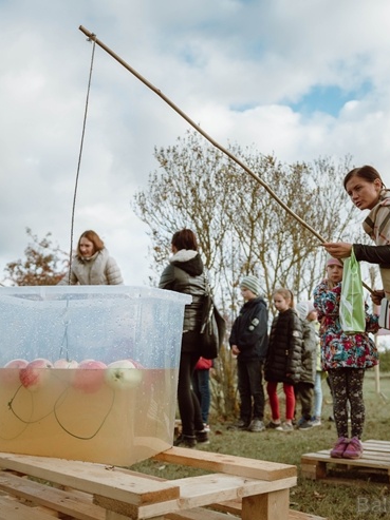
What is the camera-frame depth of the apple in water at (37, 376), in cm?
182.0
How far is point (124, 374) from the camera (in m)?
1.768
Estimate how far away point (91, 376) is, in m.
1.777
